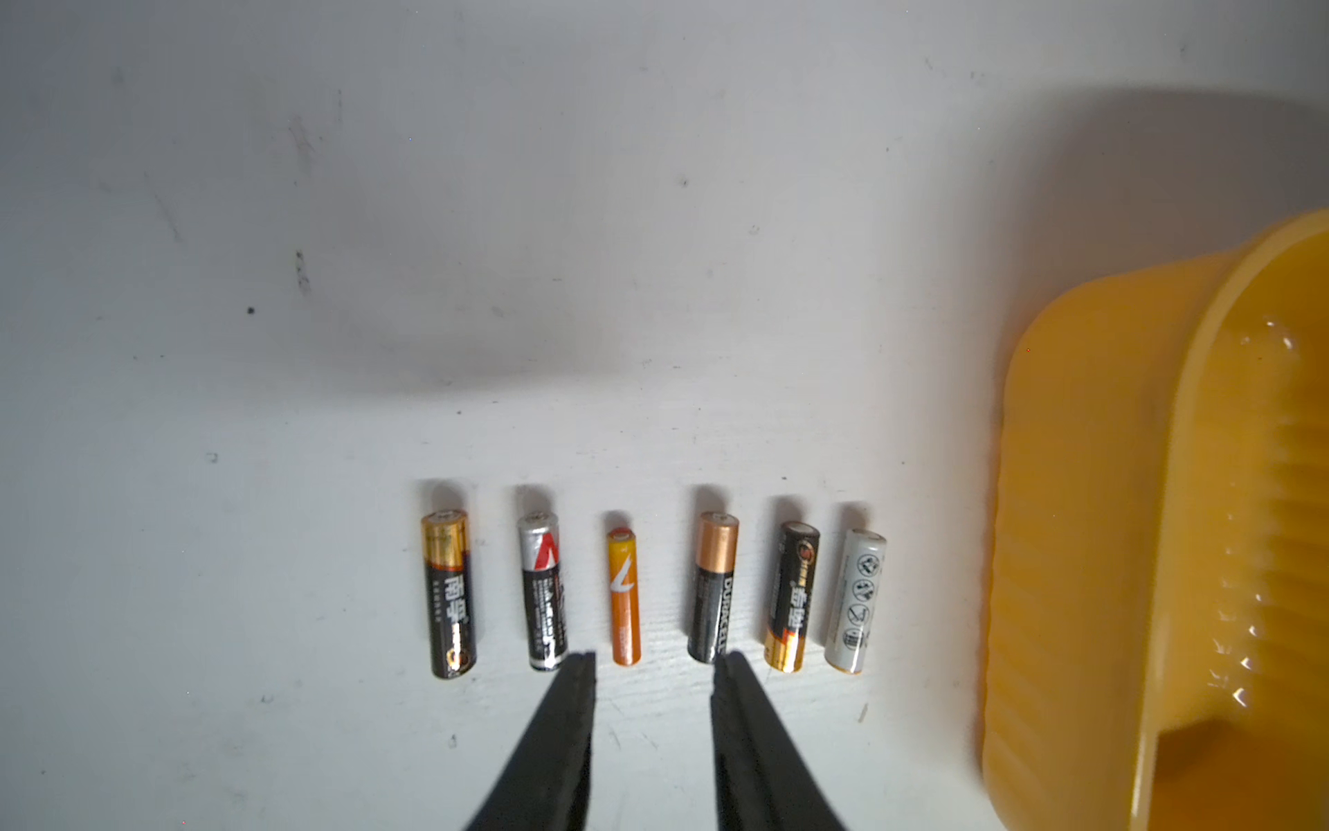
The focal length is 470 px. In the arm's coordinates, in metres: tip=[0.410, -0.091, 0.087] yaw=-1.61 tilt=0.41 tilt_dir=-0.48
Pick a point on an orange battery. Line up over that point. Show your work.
Orange battery: at (623, 597)
Going straight down, the gripper lands at: (624, 548)
Error right in the picture ≈ 0.000 m
Error up in the picture ≈ -0.016 m
Picture right, in the arm's axes = (cos(yaw), sin(yaw)) = (cos(-1.61), sin(-1.61)) = (-0.039, -0.999)
Picture up, in the arm's axes = (-sin(yaw), cos(yaw)) = (0.999, -0.039)
Move = error right * picture right + error up * picture up = 0.000 * (-0.039, -0.999) + (-0.016) * (0.999, -0.039) = (-0.016, 0.001) m
Goal = tip + move = (0.410, -0.091) + (-0.016, 0.001) = (0.394, -0.090) m
Distance to move = sqrt((-0.016)^2 + 0.001^2) = 0.016 m
Already lined up (within 0.02 m)? 0.016 < 0.02, so yes
